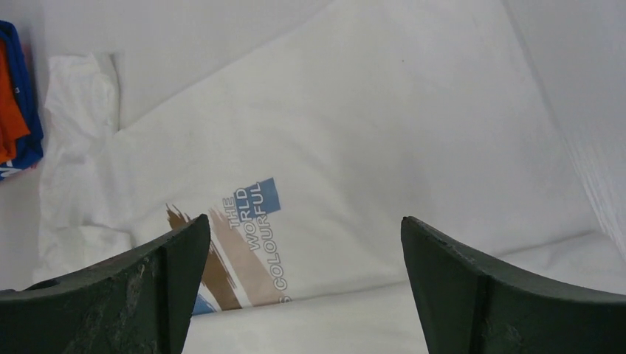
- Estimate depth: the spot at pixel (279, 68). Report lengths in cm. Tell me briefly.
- 30.5 centimetres.
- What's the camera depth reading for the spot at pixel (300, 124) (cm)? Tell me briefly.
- Approximately 29.4 centimetres.
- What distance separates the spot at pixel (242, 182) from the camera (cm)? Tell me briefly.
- Close to 31.9 centimetres.
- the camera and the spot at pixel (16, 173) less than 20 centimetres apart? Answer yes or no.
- No
